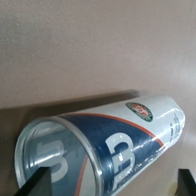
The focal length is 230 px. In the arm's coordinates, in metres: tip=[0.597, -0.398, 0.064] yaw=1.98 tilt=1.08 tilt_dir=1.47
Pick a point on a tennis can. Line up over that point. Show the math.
Tennis can: at (104, 155)
Where the gripper would land: (114, 183)
Offset right in the image ≈ -0.002 m
Offset up in the image ≈ 0.026 m
Image right, in the arm's axes = (cos(yaw), sin(yaw)) = (cos(1.98), sin(1.98)) = (-0.398, 0.917)
Image up, in the arm's axes = (-sin(yaw), cos(yaw)) = (-0.917, -0.398)
Move = offset right × image right + offset up × image up = -0.002 × (-0.398, 0.917) + 0.026 × (-0.917, -0.398) = (-0.023, -0.012) m
New position = tip + move = (0.597, -0.398) + (-0.023, -0.012) = (0.574, -0.410) m
Length of the move = √((-0.023)² + (-0.012)²) = 0.026 m
Lined up to begin with (within 0.02 m)? 0.026 ≥ 0.02, so no
